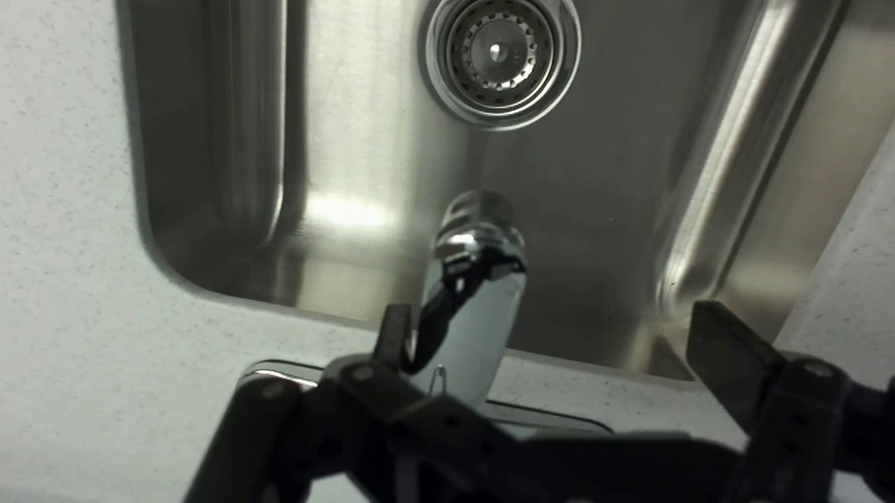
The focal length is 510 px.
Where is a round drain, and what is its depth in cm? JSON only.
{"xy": [501, 42], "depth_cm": 40.4}
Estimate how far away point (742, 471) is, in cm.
7.6
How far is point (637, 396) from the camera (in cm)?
31.8
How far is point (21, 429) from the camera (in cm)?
38.4
